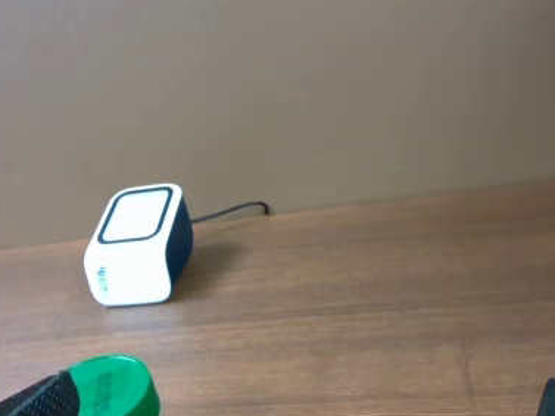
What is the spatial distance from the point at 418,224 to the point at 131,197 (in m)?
0.329

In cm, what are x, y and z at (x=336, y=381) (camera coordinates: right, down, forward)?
(4.3, 12.7, 34.3)

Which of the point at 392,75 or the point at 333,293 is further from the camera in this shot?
the point at 392,75

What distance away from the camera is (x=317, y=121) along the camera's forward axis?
0.592 meters

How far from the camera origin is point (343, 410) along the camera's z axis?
12.46 inches

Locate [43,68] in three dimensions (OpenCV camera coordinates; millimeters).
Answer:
(-286, -171, 609)

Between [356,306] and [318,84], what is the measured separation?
28.0 centimetres

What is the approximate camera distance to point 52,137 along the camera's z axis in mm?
645

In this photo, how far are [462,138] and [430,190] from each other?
76 mm

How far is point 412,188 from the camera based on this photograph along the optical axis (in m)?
0.611

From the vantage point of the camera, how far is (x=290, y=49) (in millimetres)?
562

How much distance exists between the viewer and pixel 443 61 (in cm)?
54.3

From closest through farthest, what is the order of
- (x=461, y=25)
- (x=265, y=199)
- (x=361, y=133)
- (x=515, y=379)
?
(x=515, y=379) → (x=461, y=25) → (x=361, y=133) → (x=265, y=199)

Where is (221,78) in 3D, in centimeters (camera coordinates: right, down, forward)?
(-6.6, -15.6, 58.6)

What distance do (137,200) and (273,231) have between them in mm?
164

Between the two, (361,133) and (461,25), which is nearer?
(461,25)

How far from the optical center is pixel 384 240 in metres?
0.522

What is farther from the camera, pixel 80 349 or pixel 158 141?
pixel 158 141

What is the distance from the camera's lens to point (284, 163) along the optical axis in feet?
2.033

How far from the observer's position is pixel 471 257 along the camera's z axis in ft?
1.497

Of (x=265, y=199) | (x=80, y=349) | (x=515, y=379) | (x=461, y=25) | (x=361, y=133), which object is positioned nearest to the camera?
(x=515, y=379)

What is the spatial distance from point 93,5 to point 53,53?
81 mm

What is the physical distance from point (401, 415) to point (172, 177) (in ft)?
1.459
